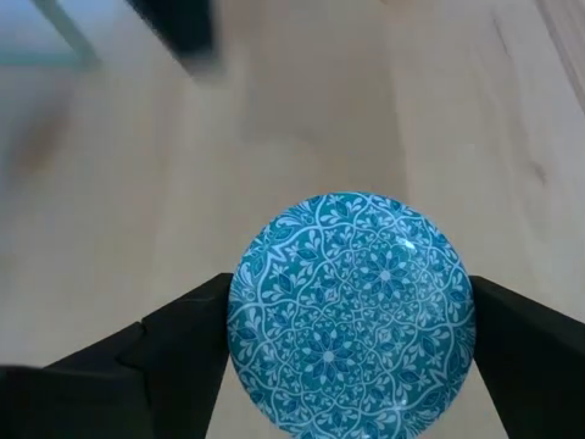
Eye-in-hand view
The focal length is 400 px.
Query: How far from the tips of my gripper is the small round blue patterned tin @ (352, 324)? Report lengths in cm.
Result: 1.5cm.
